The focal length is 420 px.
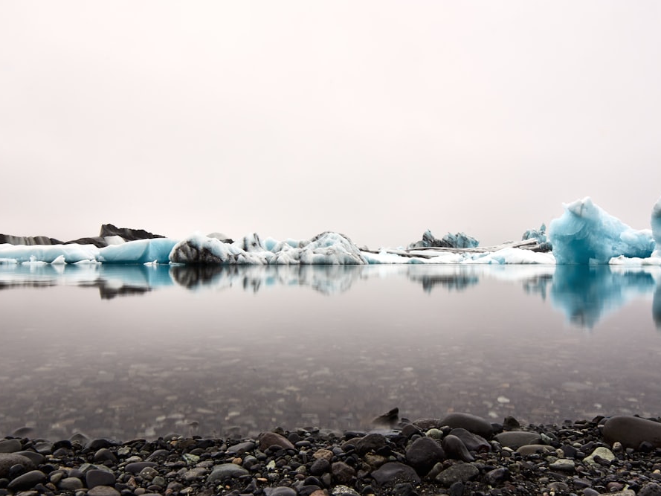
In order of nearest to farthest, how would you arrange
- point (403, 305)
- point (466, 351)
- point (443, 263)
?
point (466, 351)
point (403, 305)
point (443, 263)

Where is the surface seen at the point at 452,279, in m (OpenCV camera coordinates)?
(5.88, 1.52, 20.24)

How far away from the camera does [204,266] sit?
35069 mm

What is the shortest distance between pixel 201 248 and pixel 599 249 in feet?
106

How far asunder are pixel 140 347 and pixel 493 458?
12.9ft

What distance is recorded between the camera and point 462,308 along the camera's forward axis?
844 cm

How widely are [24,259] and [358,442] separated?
49604mm

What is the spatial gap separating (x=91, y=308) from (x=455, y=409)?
7547mm

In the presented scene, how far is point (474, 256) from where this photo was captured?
63.9m

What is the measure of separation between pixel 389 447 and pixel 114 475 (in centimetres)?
142

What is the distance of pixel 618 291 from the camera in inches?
494

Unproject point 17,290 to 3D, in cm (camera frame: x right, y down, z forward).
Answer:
(-924, 126, 1226)

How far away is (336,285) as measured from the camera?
15.1 m

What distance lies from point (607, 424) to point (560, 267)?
40001 millimetres

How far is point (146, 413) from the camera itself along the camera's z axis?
2845 mm

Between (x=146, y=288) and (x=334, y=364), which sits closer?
(x=334, y=364)

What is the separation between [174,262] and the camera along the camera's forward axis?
105 feet

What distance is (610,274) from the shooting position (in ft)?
78.5

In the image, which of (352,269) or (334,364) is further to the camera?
(352,269)

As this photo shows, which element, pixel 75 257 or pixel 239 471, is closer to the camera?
pixel 239 471

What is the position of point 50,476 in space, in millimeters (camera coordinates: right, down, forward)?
(-1384, 1131, 2058)

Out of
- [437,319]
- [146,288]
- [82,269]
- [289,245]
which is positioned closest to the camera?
[437,319]

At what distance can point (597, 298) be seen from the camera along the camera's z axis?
10.6 metres
